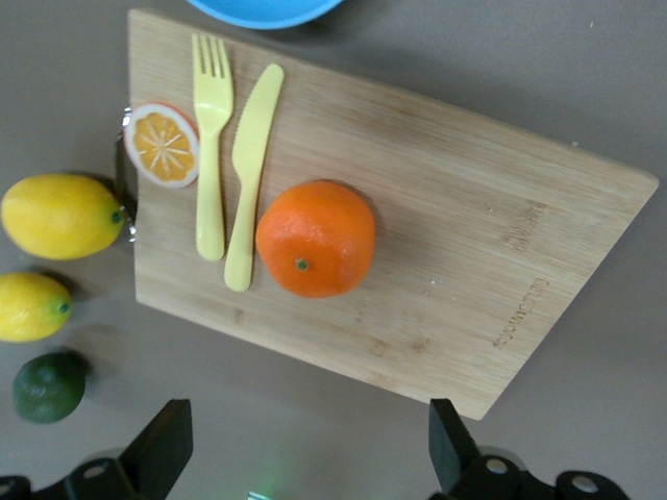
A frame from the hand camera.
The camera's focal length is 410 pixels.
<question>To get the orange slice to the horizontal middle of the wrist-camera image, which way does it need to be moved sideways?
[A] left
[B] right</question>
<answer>B</answer>
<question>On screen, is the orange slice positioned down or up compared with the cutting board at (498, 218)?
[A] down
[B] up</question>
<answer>B</answer>
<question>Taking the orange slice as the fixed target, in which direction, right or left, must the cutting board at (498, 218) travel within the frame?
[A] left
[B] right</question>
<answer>A</answer>
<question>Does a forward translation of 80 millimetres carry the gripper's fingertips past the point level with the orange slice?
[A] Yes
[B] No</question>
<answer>B</answer>
